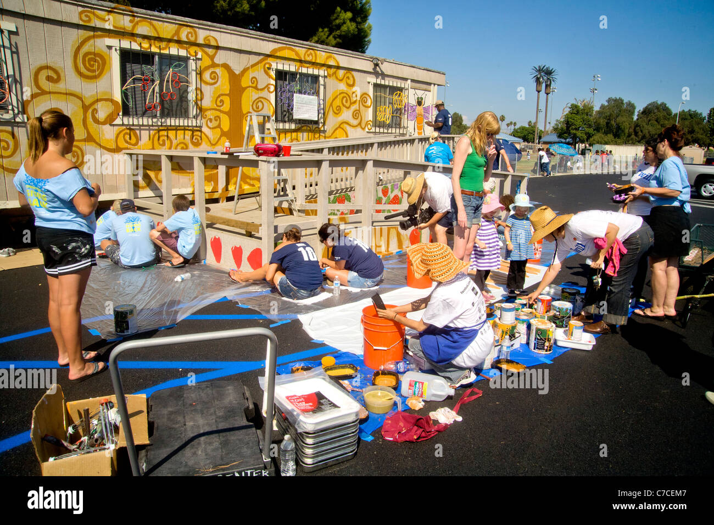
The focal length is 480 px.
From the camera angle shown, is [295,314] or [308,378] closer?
[308,378]

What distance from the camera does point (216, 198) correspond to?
9.99 meters

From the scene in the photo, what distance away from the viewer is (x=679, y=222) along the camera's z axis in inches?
210

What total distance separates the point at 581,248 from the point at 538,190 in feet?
57.2

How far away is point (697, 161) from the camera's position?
40156mm

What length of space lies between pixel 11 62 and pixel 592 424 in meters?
9.27

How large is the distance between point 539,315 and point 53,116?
4798 mm

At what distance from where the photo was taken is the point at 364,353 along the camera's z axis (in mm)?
4391

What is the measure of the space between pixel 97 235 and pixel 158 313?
9.65ft

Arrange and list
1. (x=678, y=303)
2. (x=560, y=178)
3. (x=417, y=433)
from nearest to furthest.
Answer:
(x=417, y=433) → (x=678, y=303) → (x=560, y=178)

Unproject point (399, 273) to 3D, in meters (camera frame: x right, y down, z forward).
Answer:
(0.64, 0.17, 7.40)

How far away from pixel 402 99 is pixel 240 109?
611 centimetres

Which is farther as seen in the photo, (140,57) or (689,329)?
(140,57)

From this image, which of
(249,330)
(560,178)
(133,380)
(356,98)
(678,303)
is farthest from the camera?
(560,178)

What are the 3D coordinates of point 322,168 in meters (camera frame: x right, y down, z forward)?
(-0.50, -1.37, 7.09)

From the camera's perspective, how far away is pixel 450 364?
4070 millimetres

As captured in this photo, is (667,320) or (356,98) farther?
(356,98)

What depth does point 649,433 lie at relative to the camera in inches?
138

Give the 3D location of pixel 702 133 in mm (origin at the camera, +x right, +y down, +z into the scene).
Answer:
(36875, -13736, 51500)

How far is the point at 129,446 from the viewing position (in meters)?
2.47

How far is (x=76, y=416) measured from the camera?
10.2 ft

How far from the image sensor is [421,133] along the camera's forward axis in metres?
16.0
